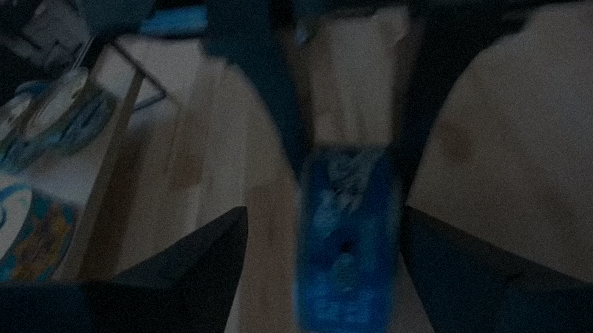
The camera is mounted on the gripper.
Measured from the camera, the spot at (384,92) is 22.8 cm away.
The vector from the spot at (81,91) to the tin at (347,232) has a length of 29.3 cm.
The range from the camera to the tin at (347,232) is 9.7 cm.
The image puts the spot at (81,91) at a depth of 27.3 cm.
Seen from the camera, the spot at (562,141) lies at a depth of 16.0 cm.
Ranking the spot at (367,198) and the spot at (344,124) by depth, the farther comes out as the spot at (344,124).
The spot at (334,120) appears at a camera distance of 23.4 cm.
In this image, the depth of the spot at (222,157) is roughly 26.5 cm.
